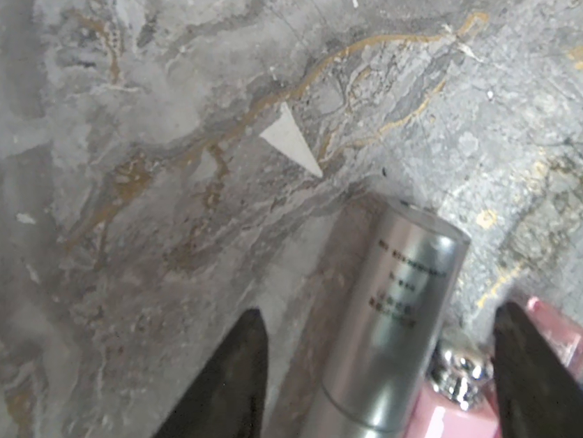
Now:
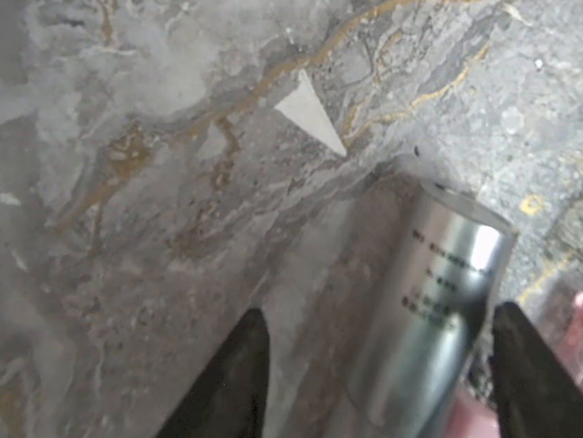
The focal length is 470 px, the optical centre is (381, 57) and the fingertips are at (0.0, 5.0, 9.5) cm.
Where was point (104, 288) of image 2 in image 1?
[108, 298]
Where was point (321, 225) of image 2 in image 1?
[300, 239]
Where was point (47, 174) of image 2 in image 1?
[60, 196]
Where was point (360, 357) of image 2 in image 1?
[334, 357]
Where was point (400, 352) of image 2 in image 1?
[369, 349]
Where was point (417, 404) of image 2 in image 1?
[385, 396]
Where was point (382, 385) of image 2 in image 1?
[354, 380]
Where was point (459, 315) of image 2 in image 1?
[418, 313]
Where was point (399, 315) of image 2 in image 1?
[368, 316]
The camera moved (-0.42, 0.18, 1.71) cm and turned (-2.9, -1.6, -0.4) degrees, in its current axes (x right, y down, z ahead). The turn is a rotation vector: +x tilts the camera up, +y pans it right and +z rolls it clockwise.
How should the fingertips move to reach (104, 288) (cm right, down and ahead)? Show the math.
In image 1: (108, 298)
Lens distortion: small
Corrected for the turn = (108, 298) rotated by (2.9, 1.6, 0.4) degrees = (130, 264)
Parallax in x = 130 - 104 = 26 px
Pixels from centre = 130 - 381 = -251 px
Depth = (focal length * move right - pixels from centre * move ahead) / parallax = (470 * (-0.42) - (-251) * 1.71) / 26 = (-197.4 - (-429.21)) / 26 = 231.81 / 26 = 8.9 cm
Right of the camera ~ -5.2 cm
Down from the camera ~ 4.1 cm
Offset = (right, down, depth) - fingertips = (-5.2, 4.1, 8.9) - (0.0, 5.0, 9.5) = (-5.2, -0.9, -0.6) cm
Would closing now pinch that exact spot? no
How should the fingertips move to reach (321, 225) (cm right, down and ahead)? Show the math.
In image 1: (300, 239)
Lens distortion: small, but non-square pixels can throw off triangulation
Depth by eye ~ 10.5 cm
Right of the camera ~ -1.3 cm
Down from the camera ~ 3.5 cm
Offset = (right, down, depth) - fingertips = (-1.3, 3.5, 10.5) - (0.0, 5.0, 9.5) = (-1.3, -1.5, 1.0) cm
Would closing now pinch that exact spot? no
